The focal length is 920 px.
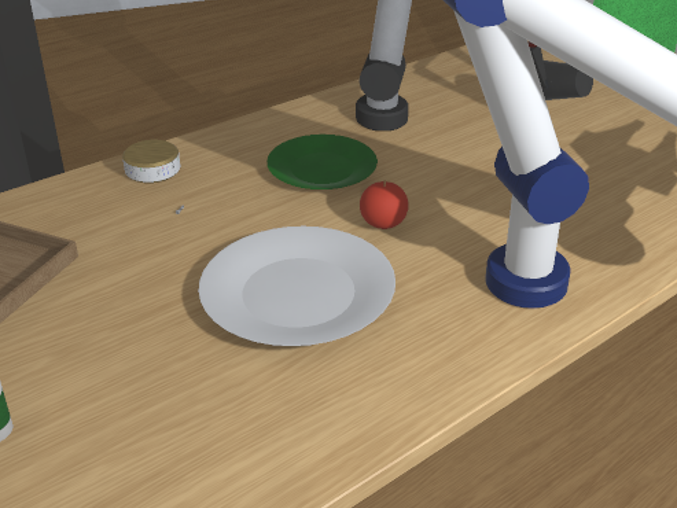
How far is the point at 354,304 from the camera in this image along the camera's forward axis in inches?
48.01

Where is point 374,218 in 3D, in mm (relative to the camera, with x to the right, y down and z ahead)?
(52, -51, 1337)

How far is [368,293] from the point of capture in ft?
4.039

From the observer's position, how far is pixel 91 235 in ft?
4.472

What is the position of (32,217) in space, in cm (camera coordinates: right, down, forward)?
(-44.3, -5.4, 140.1)

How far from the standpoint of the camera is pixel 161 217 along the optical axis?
55.07 inches

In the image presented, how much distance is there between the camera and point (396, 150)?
1.561m

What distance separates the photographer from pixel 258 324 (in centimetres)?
118.6

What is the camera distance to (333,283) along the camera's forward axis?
125.9 cm

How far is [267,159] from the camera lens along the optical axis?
150.0 centimetres

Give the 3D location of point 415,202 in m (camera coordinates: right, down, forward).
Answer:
(0.120, -0.080, 1.428)

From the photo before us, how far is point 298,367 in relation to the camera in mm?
1133
